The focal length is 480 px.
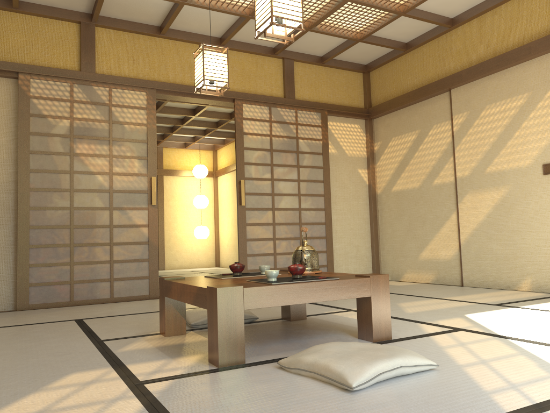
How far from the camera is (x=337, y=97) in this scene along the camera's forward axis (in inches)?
256

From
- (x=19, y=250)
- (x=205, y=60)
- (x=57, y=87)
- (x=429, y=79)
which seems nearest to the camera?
(x=205, y=60)

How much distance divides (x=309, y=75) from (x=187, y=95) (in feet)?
5.83

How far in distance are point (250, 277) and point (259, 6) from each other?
65.2 inches

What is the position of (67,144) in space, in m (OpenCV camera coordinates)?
(-2.06, -0.61, 4.73)

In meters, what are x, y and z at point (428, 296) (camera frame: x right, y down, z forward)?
(1.42, 0.83, 4.40)

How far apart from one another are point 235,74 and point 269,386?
4.63m

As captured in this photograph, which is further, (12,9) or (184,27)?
(184,27)

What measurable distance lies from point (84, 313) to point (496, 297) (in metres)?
3.54

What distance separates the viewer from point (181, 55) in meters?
5.49

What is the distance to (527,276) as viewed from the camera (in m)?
4.63

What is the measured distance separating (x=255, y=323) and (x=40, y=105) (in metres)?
3.13

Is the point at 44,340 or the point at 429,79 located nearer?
the point at 44,340

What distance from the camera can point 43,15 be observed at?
15.7 ft

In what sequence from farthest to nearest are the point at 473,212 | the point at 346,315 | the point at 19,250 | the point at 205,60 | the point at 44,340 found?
the point at 473,212
the point at 19,250
the point at 205,60
the point at 346,315
the point at 44,340

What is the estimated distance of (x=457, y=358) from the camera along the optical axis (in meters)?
2.13

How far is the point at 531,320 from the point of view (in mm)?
3007

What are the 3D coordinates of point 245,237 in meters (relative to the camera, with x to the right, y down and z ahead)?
(-0.35, 0.36, 5.55)

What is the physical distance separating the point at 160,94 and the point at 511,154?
3.75 m

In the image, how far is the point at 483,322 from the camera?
2.99 m

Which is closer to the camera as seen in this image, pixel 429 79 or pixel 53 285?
pixel 53 285

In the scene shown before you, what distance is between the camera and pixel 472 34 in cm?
519

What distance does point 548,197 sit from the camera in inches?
175
